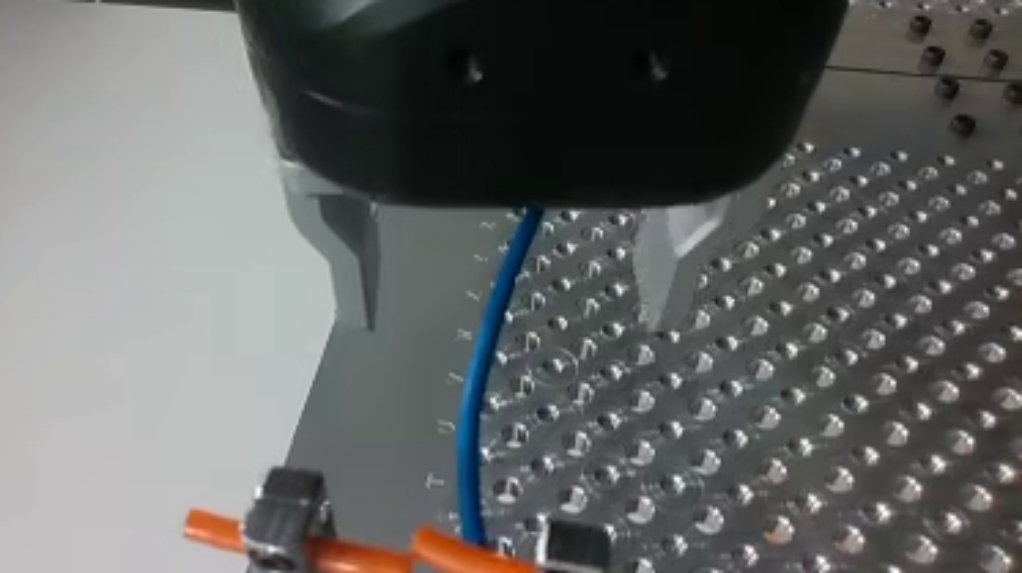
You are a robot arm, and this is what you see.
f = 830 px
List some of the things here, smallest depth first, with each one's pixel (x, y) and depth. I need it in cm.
1. black screw: [963, 124], 37.8 cm
2. black screw: [946, 89], 39.8 cm

